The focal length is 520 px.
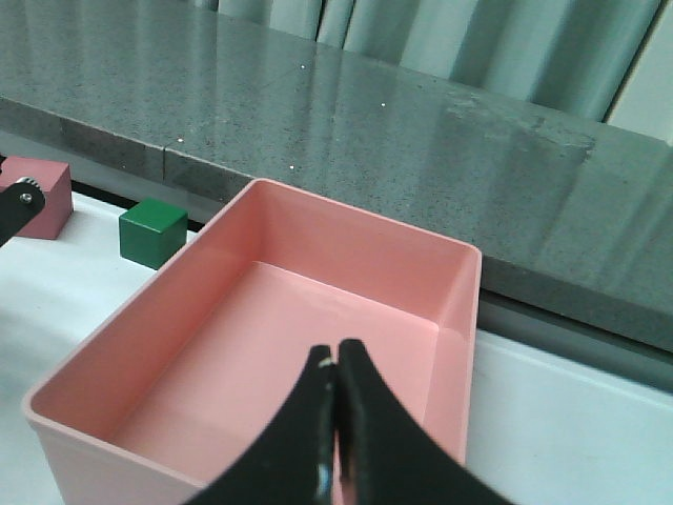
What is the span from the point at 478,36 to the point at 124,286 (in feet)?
2.82

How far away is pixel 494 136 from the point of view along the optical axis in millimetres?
832

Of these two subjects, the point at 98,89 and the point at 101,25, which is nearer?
the point at 98,89

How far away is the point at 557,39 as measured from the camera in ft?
3.26

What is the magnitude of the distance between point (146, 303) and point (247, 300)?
15.7cm

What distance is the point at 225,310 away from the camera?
500 mm

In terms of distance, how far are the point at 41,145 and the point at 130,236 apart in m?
0.18

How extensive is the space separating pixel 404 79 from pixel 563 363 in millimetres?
638

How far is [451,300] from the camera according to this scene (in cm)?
52.5

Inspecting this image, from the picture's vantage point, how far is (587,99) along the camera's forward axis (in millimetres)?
1043

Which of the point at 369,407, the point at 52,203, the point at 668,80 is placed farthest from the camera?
the point at 668,80

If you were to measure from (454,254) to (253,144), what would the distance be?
0.27 meters

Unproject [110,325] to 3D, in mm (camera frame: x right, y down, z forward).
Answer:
(-143, 55, 336)

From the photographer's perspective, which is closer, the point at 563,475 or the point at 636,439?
the point at 563,475

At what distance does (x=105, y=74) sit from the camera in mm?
695

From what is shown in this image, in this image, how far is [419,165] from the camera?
67.0 cm

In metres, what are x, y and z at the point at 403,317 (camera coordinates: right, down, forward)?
(0.075, 0.082, 0.552)

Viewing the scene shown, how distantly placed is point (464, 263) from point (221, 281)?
9.30 inches

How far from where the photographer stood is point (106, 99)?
628 millimetres

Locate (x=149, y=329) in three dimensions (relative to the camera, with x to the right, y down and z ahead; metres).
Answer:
(-0.136, 0.066, 0.386)

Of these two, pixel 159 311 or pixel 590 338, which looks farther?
pixel 590 338

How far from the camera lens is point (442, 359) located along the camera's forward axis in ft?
1.55

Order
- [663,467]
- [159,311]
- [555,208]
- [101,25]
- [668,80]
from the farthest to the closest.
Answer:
[668,80] > [101,25] > [555,208] > [663,467] > [159,311]
